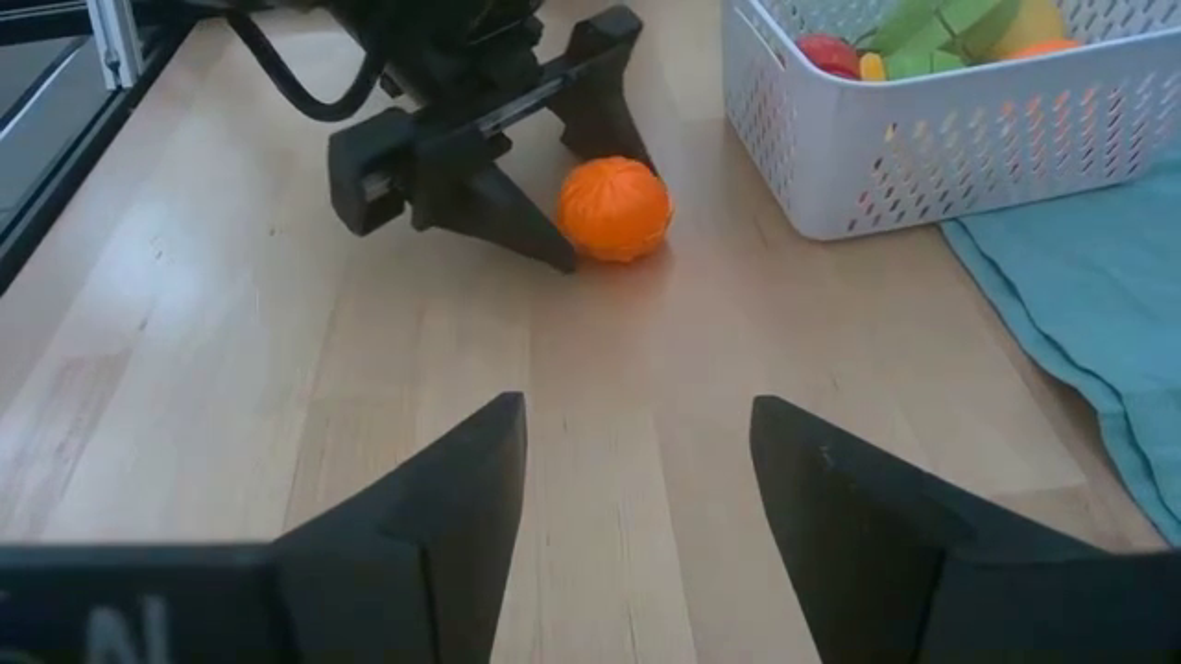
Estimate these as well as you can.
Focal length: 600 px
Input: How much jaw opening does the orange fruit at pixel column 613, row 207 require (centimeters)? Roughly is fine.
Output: 5 cm wide.
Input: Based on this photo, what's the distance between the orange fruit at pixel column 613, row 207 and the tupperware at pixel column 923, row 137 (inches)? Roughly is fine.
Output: About 5 in, straight-line.
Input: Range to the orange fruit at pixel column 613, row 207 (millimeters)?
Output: About 263 mm from the camera.
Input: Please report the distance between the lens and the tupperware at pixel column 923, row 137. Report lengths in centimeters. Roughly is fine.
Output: Depth: 23 cm.
